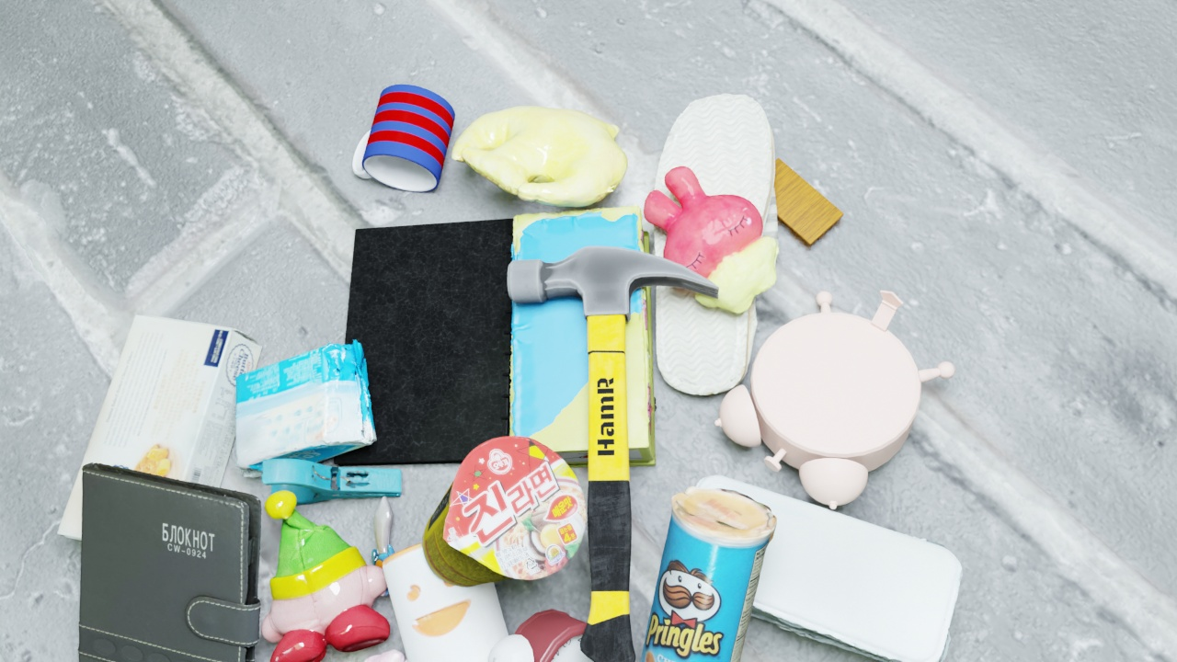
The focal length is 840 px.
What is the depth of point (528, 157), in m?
0.748
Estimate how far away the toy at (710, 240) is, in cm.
70.8
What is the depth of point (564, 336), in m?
0.698
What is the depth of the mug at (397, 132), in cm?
83.1
